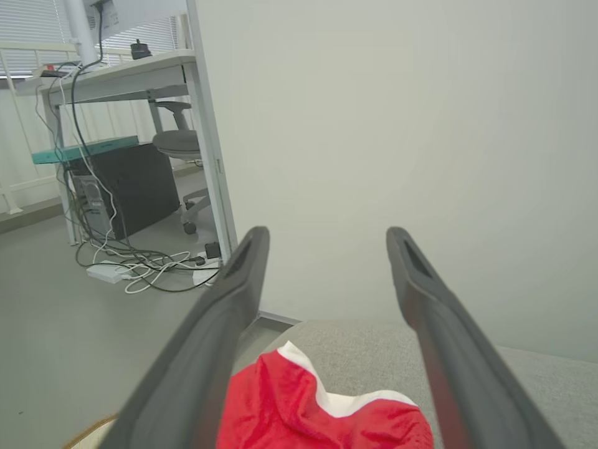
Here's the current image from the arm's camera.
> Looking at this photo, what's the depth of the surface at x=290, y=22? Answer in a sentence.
Along the camera's viewing axis, the surface at x=290, y=22 is 0.546 m out.
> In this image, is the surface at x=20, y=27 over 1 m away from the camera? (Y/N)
Y.
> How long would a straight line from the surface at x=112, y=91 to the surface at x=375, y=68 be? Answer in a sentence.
The direct distance between the surface at x=112, y=91 and the surface at x=375, y=68 works out to 1.052 m.
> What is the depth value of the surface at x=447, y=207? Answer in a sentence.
The estimated depth of the surface at x=447, y=207 from the camera is 0.521 m.
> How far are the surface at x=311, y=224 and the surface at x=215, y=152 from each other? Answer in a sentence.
Between the surface at x=311, y=224 and the surface at x=215, y=152, the distance is 0.299 m.
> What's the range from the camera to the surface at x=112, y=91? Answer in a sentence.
The surface at x=112, y=91 lies at roughly 1.148 m from the camera.
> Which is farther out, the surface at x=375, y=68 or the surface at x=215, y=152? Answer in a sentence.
In this photo, of the surface at x=375, y=68 and the surface at x=215, y=152, the more distant one is the surface at x=215, y=152.
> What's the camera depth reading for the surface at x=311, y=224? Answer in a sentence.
The depth of the surface at x=311, y=224 is 0.691 m.
